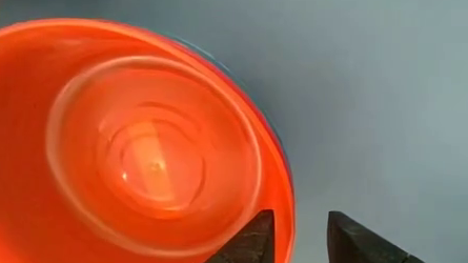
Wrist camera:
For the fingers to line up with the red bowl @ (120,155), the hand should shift 6.7 centimeters to the left.
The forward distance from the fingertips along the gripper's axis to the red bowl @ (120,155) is 2.7 centimeters.
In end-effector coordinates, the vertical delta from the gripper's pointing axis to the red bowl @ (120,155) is 1.4 centimeters up.
